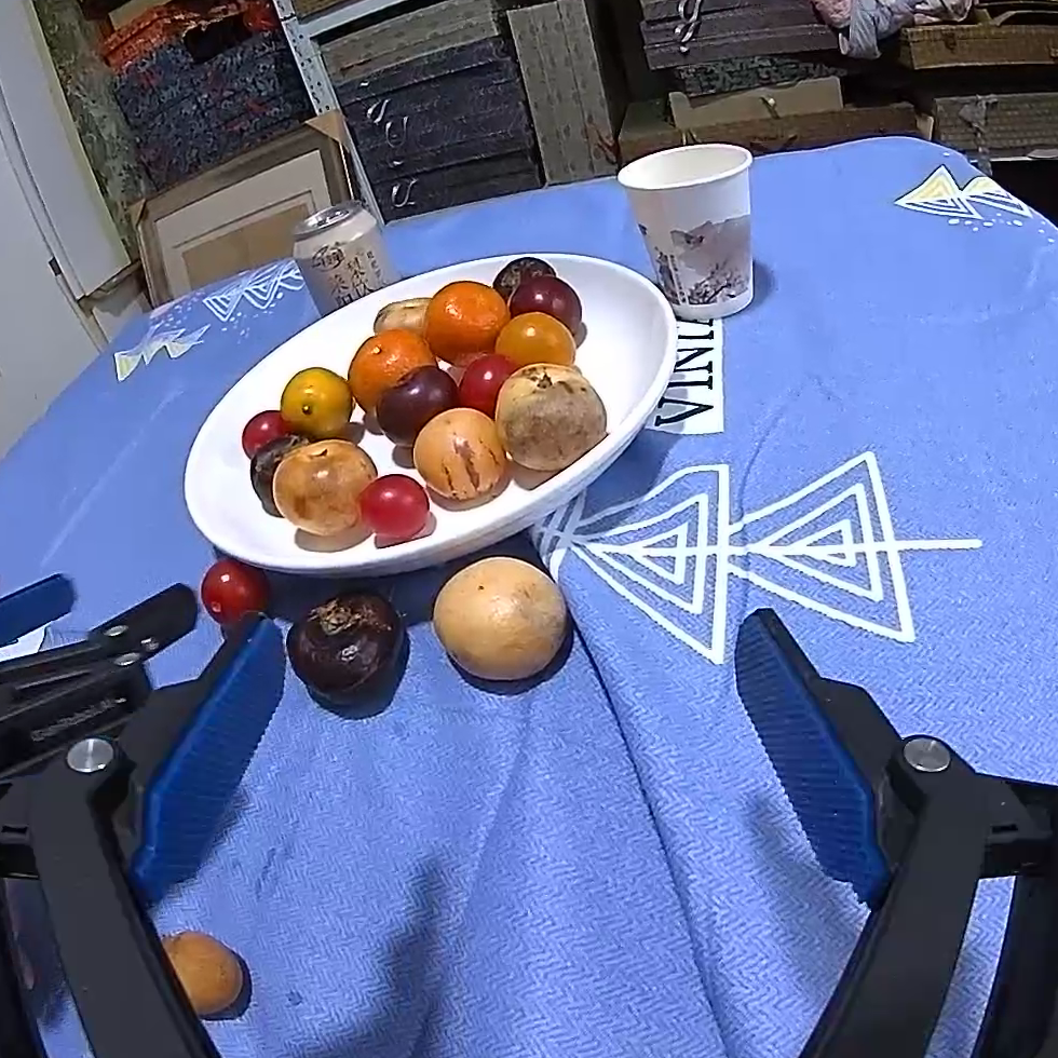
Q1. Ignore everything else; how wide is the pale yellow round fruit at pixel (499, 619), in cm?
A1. Around 4.0 centimetres

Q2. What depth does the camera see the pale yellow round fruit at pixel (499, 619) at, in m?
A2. Around 0.199 metres

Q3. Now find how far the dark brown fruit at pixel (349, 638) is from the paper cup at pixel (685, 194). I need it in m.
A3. Around 0.250 metres

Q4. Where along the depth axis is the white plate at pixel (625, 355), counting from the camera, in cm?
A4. Around 32.1 centimetres

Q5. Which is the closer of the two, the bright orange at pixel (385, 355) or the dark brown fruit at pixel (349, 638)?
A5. The dark brown fruit

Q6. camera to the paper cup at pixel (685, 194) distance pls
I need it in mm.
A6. Around 303 millimetres

